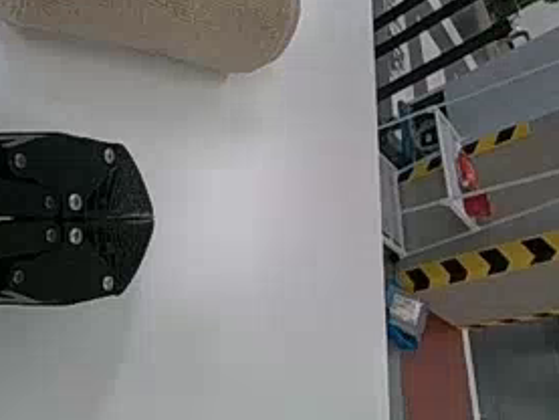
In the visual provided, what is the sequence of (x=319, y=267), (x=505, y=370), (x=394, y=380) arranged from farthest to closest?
(x=505, y=370) → (x=394, y=380) → (x=319, y=267)

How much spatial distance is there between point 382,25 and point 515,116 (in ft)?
2.684

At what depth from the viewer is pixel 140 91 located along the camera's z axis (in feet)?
0.925

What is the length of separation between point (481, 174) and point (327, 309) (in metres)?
2.061

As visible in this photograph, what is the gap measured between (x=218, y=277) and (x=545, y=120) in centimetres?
224.4

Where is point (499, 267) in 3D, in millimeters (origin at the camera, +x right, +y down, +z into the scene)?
(990, 259, 1917)

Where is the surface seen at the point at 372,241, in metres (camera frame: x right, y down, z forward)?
(0.092, 0.031, 0.431)

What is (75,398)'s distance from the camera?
0.634 ft

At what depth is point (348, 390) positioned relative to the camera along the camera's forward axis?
0.331 meters

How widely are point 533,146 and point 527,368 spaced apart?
2485 millimetres

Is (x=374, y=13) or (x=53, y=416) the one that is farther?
(x=374, y=13)

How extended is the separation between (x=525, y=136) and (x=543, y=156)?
156mm

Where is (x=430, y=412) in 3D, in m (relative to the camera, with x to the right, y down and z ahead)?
(0.763, 1.023, 2.149)

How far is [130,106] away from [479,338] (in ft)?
10.704

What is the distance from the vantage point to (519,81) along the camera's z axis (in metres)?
2.177

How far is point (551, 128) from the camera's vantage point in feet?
6.539

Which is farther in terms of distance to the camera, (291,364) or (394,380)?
(394,380)

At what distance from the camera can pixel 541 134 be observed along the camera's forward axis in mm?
2017

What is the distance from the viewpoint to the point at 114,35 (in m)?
0.256

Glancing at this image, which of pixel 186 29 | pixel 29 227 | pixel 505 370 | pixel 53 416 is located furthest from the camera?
pixel 505 370

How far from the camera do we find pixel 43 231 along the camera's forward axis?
0.506 ft

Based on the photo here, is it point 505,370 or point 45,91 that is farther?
point 505,370

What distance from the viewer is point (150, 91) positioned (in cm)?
28.9
